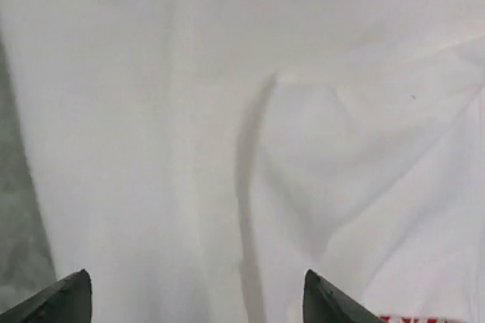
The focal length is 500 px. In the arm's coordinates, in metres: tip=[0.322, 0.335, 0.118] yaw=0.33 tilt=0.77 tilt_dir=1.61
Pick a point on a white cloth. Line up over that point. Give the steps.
White cloth: pixel (260, 101)
Going straight down, the gripper lands at: (148, 231)
Offset right in the picture ≈ 0.057 m
Offset up in the picture ≈ 0.064 m
Picture right, in the arm's axes = (cos(yaw), sin(yaw)) = (cos(0.33), sin(0.33)) = (0.946, 0.324)
Picture up, in the arm's axes = (-sin(yaw), cos(yaw)) = (-0.324, 0.946)
Move = offset right · picture right + offset up · picture up = 0.057 · (0.946, 0.324) + 0.064 · (-0.324, 0.946) = (0.033, 0.079) m
New position = tip + move = (0.322, 0.335) + (0.033, 0.079) = (0.355, 0.414) m
Length of the move = √(0.033² + 0.079²) = 0.086 m
Already lined up (within 0.02 m)? 0.086 ≥ 0.02, so no
